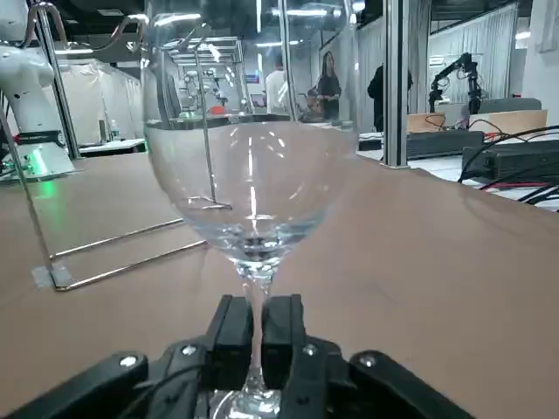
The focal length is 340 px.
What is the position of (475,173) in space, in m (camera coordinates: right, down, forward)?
(0.354, -0.073, 0.614)

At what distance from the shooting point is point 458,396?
17.7cm

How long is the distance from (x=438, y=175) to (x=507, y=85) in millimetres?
4280

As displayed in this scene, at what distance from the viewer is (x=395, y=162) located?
0.77 metres

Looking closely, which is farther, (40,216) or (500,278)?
(40,216)

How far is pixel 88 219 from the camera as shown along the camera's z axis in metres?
0.58

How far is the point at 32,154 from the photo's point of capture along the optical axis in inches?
40.30

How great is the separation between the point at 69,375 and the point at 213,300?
0.369 ft

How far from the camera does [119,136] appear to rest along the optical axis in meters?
3.34

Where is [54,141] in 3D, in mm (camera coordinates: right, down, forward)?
(-731, -229, 1075)

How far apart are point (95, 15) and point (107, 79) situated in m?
2.73

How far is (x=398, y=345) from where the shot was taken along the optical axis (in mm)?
219

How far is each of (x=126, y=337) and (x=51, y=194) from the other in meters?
0.74

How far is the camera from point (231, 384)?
0.12 meters

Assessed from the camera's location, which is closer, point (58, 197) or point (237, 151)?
point (237, 151)

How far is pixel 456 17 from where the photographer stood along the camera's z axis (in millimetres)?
4441

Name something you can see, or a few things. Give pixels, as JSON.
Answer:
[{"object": "goblet", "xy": [250, 175]}]

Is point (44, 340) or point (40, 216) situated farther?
point (40, 216)
